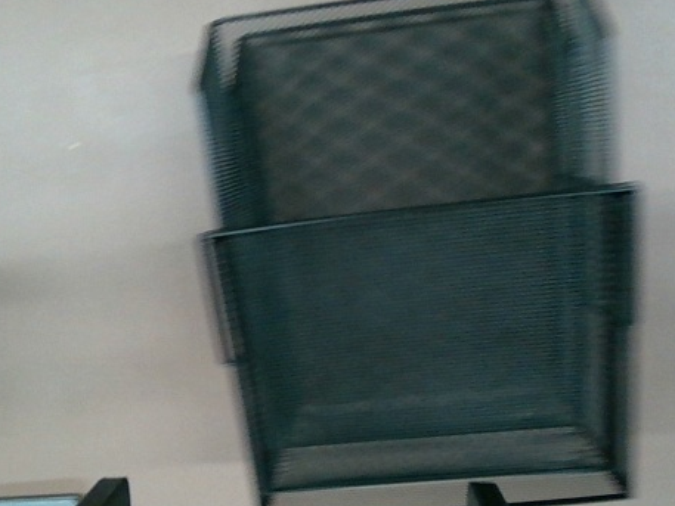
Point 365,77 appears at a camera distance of 0.460 metres.
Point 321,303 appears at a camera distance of 0.497 metres.
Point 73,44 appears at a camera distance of 0.476 metres.
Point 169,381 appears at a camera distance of 0.527 metres.
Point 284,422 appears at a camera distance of 0.475 metres.
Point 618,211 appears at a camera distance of 0.339 metres.
